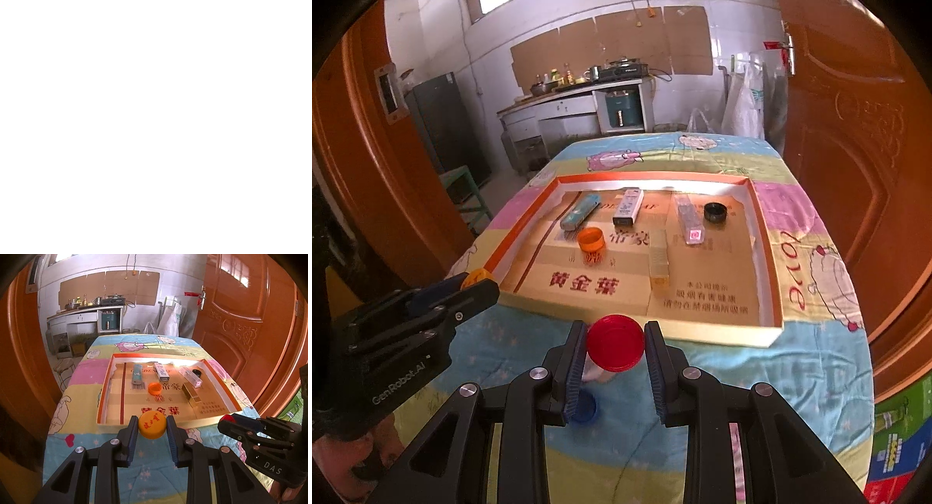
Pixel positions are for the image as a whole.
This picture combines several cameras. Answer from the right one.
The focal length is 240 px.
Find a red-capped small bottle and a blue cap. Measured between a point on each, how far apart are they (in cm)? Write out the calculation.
Red-capped small bottle: at (615, 341), depth ≈ 12.1 cm
Blue cap: at (585, 407), depth ≈ 15.8 cm
Difference in the image plane ≈ 7.1 cm
Depth difference = 15.8 - 12.1 = 3.7 cm
Straight-line distance = sqrt(difference in the image plane^2 + depth difference^2) = sqrt(7.1^2 + 3.7^2) = 8.0 cm
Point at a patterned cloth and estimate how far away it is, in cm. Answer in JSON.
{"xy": [796, 388], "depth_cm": 13.1}
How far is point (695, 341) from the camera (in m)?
0.179
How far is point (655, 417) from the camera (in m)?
0.147
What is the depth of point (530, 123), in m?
1.573
